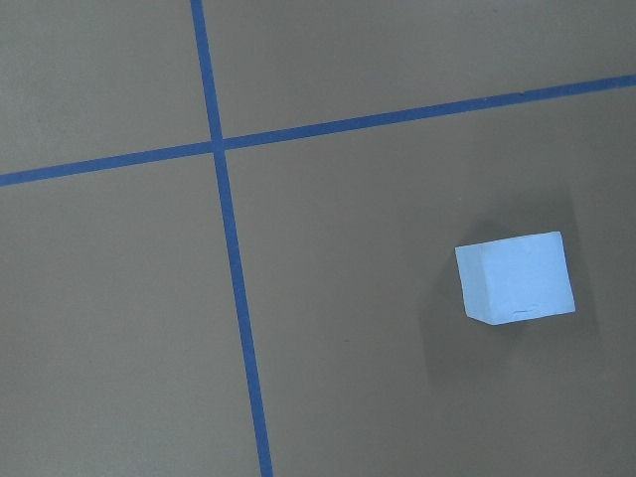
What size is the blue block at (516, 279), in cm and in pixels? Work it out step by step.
True span ≈ 7.9 cm
Opposite edges: (462, 288), (566, 271)
Span in pixels = √((566 − 462)² + (288 − 271)²) = 105 px
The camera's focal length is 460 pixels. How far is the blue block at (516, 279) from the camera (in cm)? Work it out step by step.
Depth = focal length × true span / span in pixels = 460 × 7.9 / 105 = 34.6 cm
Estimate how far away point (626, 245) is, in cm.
39.5
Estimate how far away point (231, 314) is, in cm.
39.3
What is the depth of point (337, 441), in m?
0.388
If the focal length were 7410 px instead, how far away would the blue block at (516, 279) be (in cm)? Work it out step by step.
Depth = focal length × true span / span in pixels = 7410 × 7.9 / 105 = 557.5 cm
